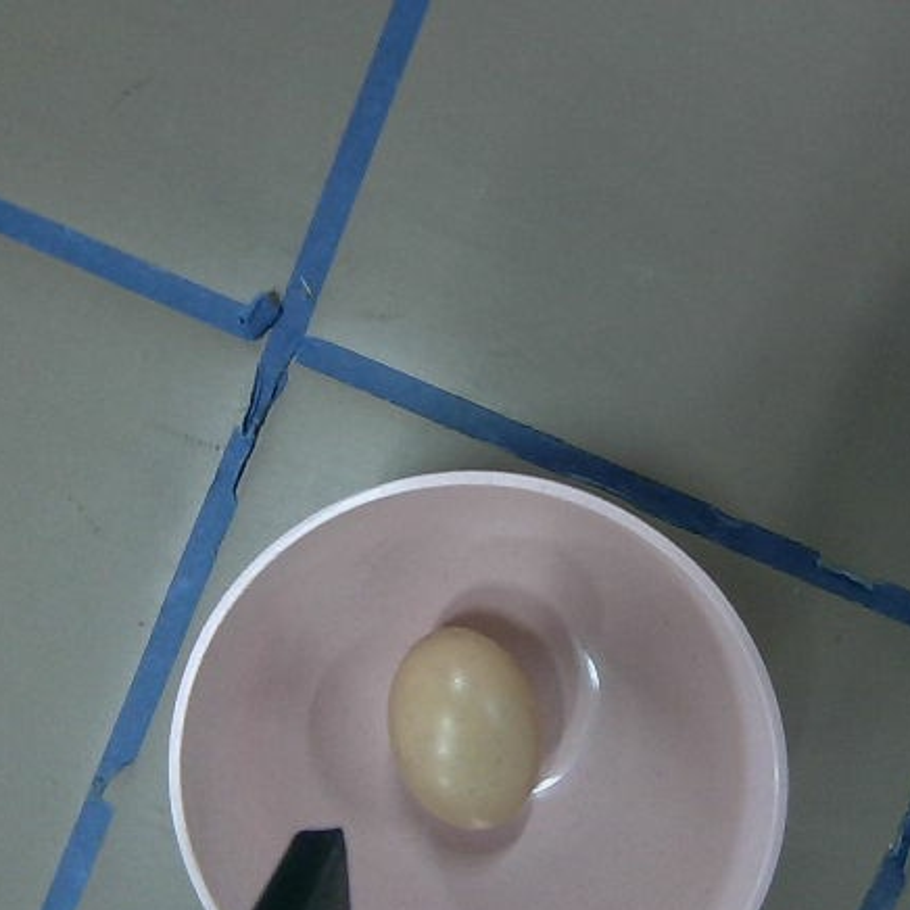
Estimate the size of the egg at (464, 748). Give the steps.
Real size ≈ 5.7 cm
Endpoints: (453, 626), (473, 830)
Size in pixels = √((473 − 453)² + (830 − 626)²) = 205 px
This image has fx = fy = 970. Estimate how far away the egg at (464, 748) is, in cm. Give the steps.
Distance from the camera = focal length × real size ÷ size in pixels = 970 × 5.7 ÷ 205 = 27.0 cm
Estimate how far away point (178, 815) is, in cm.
23.4
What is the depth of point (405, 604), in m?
0.286
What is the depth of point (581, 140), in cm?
28.6
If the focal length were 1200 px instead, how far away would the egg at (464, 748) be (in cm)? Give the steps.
Distance from the camera = focal length × real size ÷ size in pixels = 1200 × 5.7 ÷ 205 = 33.4 cm
